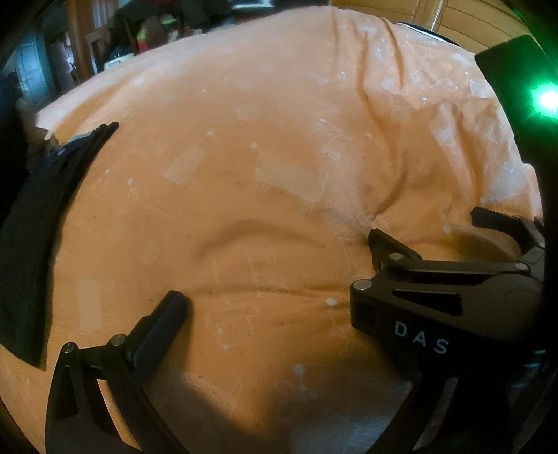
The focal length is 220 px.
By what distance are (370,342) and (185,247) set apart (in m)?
0.100

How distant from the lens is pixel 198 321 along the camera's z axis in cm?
8.9

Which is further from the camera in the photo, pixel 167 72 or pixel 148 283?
pixel 167 72

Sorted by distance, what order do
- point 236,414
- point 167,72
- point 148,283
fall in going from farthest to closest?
1. point 167,72
2. point 148,283
3. point 236,414

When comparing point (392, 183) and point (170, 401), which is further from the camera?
point (392, 183)

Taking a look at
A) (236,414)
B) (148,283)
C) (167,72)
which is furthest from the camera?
(167,72)

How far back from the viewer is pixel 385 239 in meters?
0.092

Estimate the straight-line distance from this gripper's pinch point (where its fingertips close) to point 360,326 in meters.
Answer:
0.064

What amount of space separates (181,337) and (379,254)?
3.94 inches

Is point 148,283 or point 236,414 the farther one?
point 148,283

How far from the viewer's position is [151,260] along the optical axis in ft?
0.330

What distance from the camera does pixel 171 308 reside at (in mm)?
85

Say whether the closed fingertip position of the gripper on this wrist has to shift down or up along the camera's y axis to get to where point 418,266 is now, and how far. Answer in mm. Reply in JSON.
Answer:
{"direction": "up", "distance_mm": 22}

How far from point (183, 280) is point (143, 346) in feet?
0.133

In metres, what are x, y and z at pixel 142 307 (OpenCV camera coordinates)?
(-0.071, 0.039, 0.091)

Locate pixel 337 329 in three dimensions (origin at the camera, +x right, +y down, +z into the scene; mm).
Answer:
(26, 43, 85)

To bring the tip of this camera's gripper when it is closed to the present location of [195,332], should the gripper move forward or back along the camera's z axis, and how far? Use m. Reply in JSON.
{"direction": "back", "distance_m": 0.044}

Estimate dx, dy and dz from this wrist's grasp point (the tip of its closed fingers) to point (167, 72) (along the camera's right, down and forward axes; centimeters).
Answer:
(-14.0, -23.9, 6.1)

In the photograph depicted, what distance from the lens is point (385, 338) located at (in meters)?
0.064

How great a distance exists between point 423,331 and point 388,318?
0.014 metres

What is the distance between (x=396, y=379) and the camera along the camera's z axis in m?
0.069

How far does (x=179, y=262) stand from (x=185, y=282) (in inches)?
0.44

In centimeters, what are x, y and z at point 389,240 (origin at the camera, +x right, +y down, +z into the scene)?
(5.2, 0.4, 9.0)

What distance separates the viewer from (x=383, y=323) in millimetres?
64

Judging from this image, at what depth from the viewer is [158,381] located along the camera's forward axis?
3.04 inches

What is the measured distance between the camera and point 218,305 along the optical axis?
0.093m
